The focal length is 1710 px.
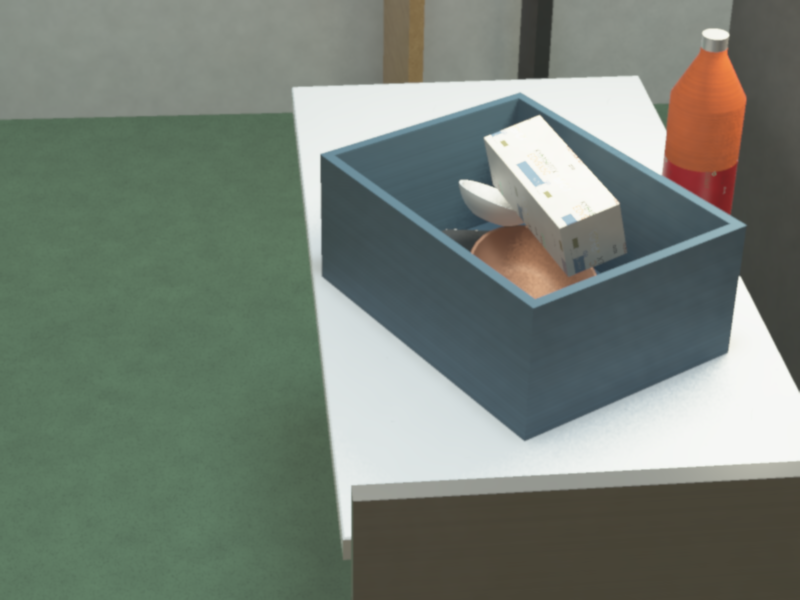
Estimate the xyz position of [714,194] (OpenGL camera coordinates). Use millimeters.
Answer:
(374, 125, -2034)

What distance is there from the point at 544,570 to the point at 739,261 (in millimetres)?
628

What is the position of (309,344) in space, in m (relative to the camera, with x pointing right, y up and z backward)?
(-0.183, -0.090, -3.460)

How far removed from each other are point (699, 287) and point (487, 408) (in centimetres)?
26.9

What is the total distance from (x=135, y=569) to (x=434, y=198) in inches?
42.08

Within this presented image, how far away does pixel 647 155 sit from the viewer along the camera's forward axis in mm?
2379

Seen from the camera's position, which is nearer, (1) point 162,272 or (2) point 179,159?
(1) point 162,272

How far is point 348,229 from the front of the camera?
2007 mm

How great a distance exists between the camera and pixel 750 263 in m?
2.53

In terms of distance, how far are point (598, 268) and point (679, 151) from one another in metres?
0.19

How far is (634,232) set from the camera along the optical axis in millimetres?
2030

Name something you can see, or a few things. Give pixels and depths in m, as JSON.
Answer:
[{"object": "bowl", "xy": [488, 204], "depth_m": 1.995}]

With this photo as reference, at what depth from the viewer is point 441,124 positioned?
6.838 ft

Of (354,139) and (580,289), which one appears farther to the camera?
(354,139)

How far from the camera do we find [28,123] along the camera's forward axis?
4.26m

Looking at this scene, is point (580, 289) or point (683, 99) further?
point (683, 99)

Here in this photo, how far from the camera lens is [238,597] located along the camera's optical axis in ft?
9.29

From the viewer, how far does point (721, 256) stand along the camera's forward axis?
74.04 inches
